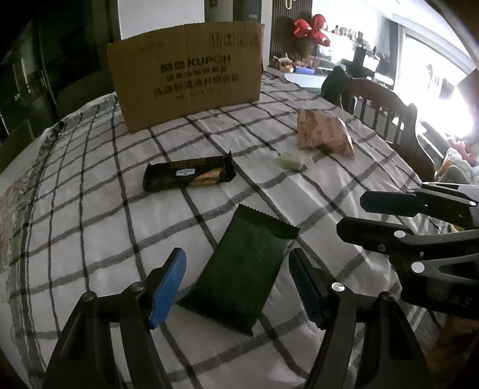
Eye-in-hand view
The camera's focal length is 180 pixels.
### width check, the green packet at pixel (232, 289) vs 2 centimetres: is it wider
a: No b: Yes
b

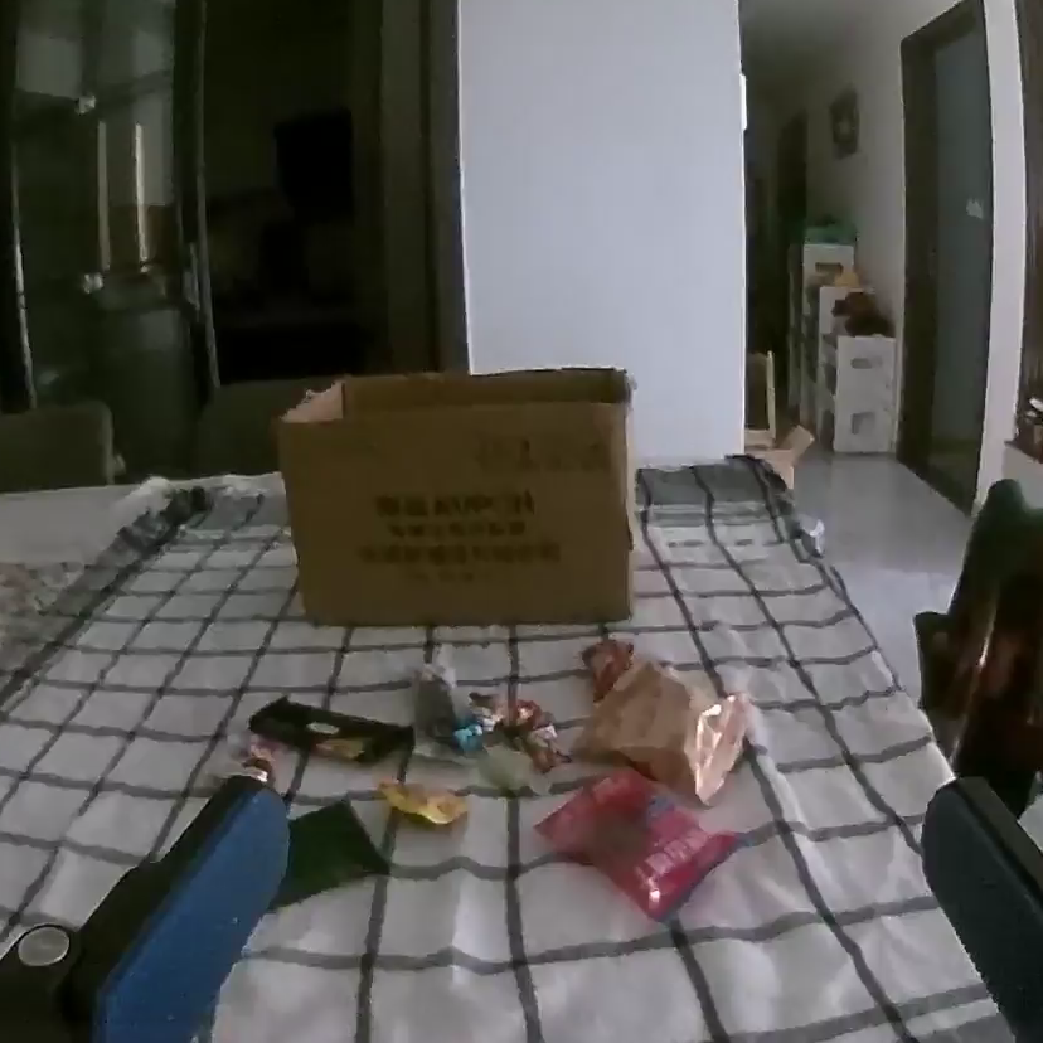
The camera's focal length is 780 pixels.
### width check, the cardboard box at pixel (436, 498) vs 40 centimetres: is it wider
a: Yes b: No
b

